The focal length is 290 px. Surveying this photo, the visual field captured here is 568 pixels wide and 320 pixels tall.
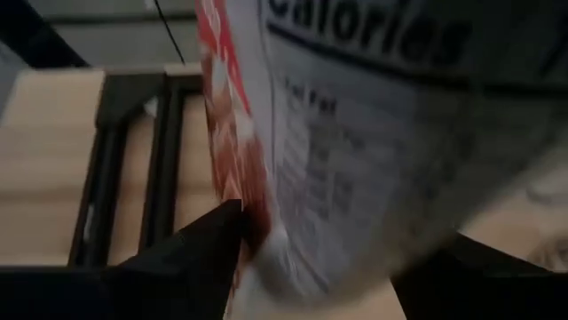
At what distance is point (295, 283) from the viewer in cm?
8.7

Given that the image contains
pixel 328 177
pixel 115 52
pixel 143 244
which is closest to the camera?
pixel 328 177

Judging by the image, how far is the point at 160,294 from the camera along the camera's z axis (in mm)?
49

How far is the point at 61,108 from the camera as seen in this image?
28.9 cm

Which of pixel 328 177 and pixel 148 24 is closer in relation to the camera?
pixel 328 177

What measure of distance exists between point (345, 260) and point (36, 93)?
1.207 feet

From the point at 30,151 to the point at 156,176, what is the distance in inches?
5.11

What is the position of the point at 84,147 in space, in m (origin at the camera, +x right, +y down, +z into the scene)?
(-0.190, -0.015, 0.269)

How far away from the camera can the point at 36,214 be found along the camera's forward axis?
25.0 cm

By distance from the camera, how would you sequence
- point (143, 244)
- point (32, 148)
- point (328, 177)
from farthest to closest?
point (32, 148) → point (143, 244) → point (328, 177)

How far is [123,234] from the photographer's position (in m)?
0.250

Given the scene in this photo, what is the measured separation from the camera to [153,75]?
0.298 meters

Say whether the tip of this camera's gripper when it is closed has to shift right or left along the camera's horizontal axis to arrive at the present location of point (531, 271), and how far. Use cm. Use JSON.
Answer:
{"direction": "right", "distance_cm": 3.9}

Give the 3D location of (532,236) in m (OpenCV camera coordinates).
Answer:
(0.217, 0.065, 0.251)

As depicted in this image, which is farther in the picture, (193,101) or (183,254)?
(193,101)

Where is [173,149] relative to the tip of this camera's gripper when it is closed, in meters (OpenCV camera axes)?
(-0.116, -0.031, 0.160)

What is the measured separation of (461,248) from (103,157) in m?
0.289

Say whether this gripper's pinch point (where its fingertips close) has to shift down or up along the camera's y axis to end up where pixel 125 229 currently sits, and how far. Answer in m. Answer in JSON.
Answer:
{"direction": "down", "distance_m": 0.040}

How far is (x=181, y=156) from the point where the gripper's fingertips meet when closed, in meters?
0.201

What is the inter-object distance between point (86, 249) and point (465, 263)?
27.1cm

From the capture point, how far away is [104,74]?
0.989 ft

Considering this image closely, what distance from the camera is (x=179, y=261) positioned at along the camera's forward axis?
0.197 ft

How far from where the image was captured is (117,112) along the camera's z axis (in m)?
0.279

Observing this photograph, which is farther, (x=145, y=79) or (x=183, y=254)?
(x=145, y=79)

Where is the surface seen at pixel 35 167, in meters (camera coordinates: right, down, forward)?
(-0.235, 0.005, 0.267)

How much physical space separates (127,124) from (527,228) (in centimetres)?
38.6

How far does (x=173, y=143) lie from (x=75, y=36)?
1.523 metres
